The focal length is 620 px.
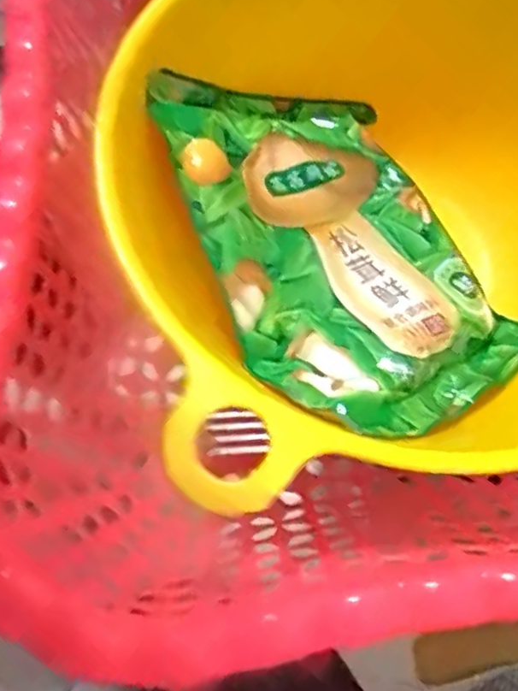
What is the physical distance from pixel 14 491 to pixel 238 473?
2.43 inches

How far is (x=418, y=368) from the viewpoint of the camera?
22.1cm

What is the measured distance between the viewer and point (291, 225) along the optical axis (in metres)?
0.246

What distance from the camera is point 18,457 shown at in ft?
0.589

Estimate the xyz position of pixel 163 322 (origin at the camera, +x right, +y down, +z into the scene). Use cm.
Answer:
(-2.6, -0.7, 17.4)

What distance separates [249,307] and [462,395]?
0.288 ft

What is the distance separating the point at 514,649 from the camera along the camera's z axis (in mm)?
806

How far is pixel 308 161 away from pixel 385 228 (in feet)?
0.144

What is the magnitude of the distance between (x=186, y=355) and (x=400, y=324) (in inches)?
3.67

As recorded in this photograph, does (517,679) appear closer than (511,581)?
No

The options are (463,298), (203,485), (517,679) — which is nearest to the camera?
(203,485)

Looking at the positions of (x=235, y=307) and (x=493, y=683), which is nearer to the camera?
(x=235, y=307)

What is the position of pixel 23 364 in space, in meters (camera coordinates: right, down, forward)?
(-0.069, 0.005, 0.190)

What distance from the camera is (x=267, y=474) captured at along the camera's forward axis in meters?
0.165

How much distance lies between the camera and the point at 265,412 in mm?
169

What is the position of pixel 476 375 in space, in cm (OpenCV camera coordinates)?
(8.6, 1.1, 24.2)

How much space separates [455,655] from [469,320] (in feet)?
2.404

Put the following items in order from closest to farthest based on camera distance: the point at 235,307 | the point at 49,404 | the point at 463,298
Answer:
1. the point at 49,404
2. the point at 235,307
3. the point at 463,298

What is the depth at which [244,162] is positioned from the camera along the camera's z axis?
243 millimetres

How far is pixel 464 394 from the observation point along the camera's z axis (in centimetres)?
23.2

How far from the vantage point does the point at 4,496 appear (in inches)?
6.87

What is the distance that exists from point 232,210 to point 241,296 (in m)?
0.034

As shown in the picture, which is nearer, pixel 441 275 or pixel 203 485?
pixel 203 485
